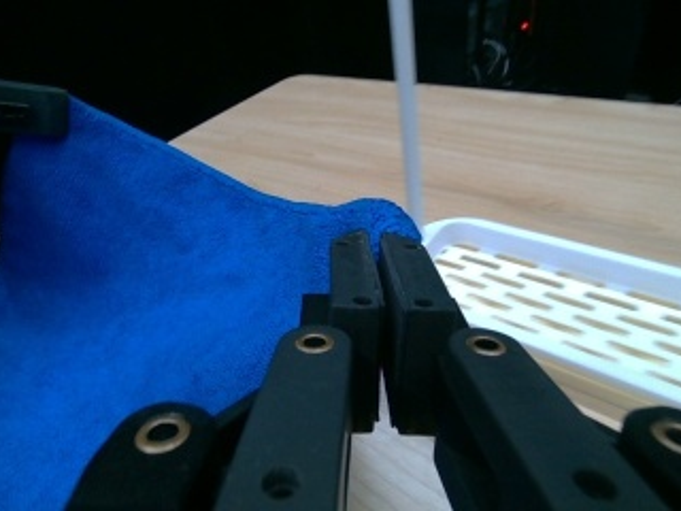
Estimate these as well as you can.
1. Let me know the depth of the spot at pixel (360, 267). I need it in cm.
About 9.4 cm.
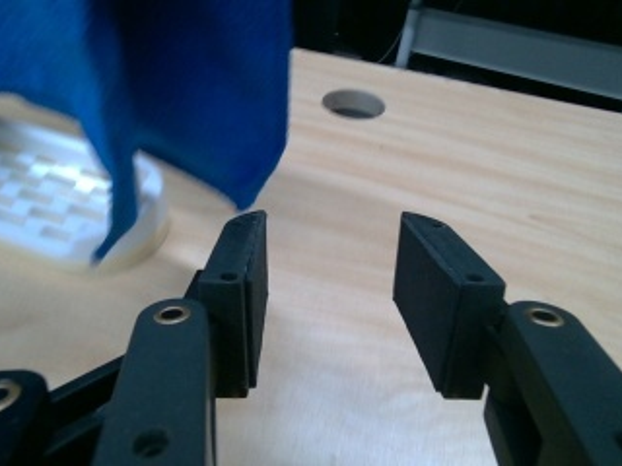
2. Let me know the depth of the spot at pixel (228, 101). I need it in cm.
About 15.0 cm.
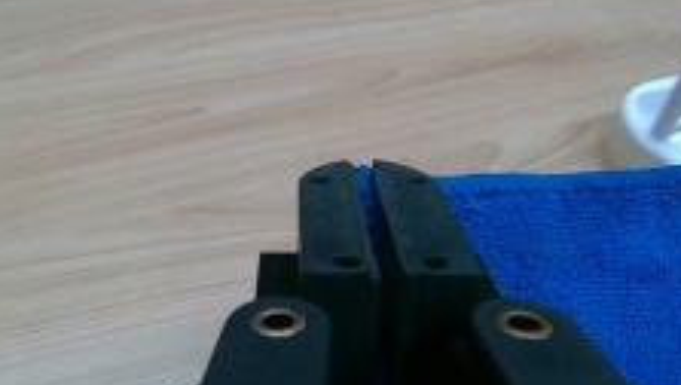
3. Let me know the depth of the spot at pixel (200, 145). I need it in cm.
About 27.9 cm.
